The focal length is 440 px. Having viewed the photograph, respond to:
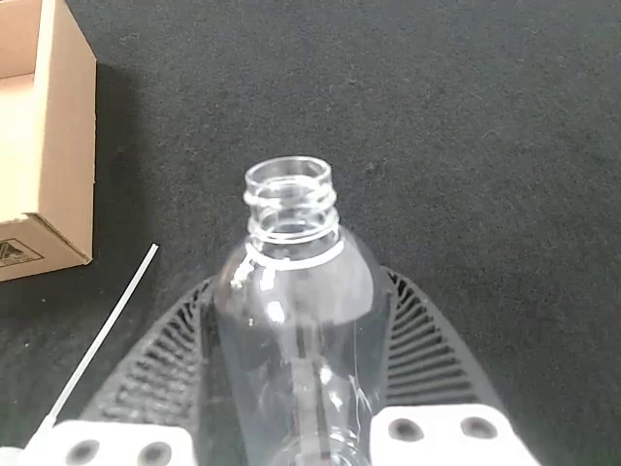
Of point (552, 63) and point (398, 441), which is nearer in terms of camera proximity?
point (398, 441)

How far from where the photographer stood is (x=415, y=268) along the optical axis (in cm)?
21.5

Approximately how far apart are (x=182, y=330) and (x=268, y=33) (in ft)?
0.81

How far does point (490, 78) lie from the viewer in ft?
0.88

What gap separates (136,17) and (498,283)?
11.54 inches

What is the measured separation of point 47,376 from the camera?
201 mm

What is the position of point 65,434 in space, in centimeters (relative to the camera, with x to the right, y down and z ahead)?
(-4.1, 3.6, 7.6)

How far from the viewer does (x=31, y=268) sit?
8.52 inches

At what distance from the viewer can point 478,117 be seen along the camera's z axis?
0.840ft

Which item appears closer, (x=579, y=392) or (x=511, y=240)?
(x=579, y=392)

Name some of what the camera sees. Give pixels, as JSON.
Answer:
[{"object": "open bottle", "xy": [291, 193]}]

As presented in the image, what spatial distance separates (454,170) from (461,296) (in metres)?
0.07

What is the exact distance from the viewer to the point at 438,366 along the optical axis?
0.09m

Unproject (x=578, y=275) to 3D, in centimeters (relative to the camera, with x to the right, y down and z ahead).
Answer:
(13.0, 2.3, 21.0)

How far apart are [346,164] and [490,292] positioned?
0.326 feet

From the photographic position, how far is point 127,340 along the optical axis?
206mm

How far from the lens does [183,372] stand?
0.10 metres

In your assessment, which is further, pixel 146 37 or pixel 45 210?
pixel 146 37
